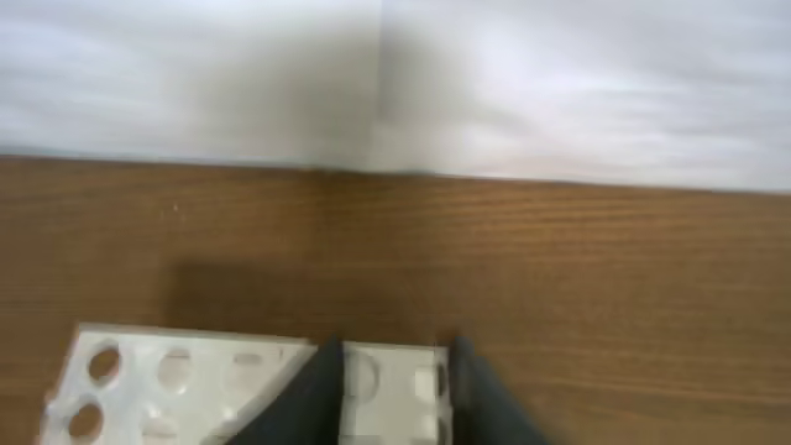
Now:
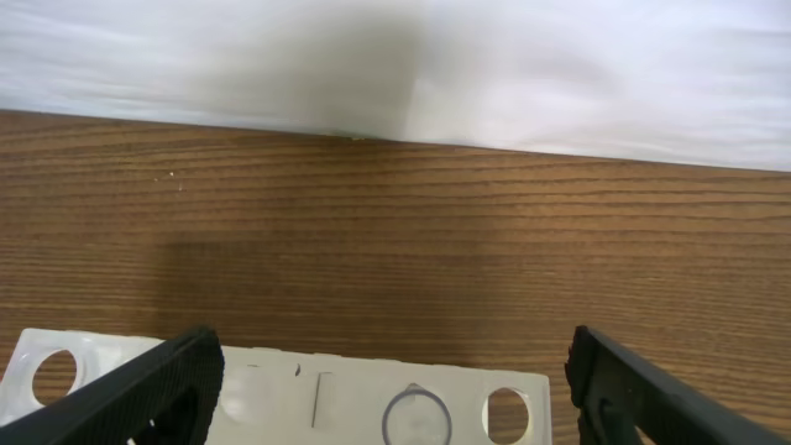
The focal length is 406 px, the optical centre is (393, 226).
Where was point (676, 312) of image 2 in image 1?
[595, 307]
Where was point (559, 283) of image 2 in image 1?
[499, 287]
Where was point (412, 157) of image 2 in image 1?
[376, 186]
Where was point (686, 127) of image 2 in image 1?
[597, 157]
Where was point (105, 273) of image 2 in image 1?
[123, 293]
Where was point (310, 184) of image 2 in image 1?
[292, 212]
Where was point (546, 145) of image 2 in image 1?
[488, 173]
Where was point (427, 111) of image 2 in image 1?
[385, 150]
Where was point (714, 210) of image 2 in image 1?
[629, 222]
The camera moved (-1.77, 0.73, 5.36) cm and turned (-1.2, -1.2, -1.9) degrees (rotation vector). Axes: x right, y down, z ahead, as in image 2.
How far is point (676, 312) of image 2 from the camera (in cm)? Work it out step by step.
Match in image 1: (595, 307)
Lens distortion: small
Corrected for the turn = (595, 307) rotated by (1.2, 1.2, 1.9) degrees = (602, 306)
Shift in x = 602 - 676 = -74 px
Pixels from centre = 602 - 393 = 209 px
Depth = (focal length × move right - pixels from centre × move ahead) / shift = (406 × (-1.77) - 209 × 5.36) / (-74) = (-718.62 - 1120.24) / (-74) = -1838.86 / (-74) = 24.8 cm
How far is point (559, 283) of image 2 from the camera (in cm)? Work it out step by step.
Match in image 1: (499, 287)
Lens distortion: small
Corrected for the turn = (499, 287) rotated by (1.2, 1.2, 1.9) degrees = (506, 282)
Shift in x = 506 - 559 = -53 px
Pixels from centre = 506 - 393 = 113 px
Depth = (focal length × move right - pixels from centre × move ahead) / shift = (406 × (-1.77) - 113 × 5.36) / (-53) = (-718.62 - 605.68) / (-53) = -1324.3 / (-53) = 25.0 cm
